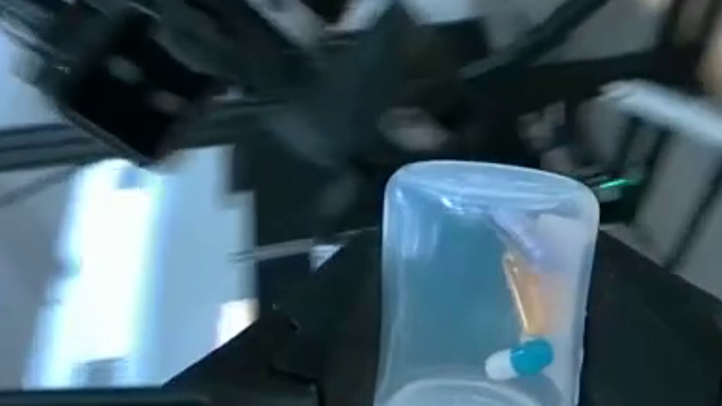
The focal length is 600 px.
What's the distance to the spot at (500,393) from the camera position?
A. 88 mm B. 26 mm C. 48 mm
A
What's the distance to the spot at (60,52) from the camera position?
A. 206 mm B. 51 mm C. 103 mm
A
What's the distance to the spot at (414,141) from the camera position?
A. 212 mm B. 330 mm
A
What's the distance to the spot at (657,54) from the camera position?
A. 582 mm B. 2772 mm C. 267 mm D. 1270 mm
A
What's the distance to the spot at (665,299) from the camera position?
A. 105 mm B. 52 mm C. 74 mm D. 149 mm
C
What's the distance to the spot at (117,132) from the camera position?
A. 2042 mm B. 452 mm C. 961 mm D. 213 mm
D
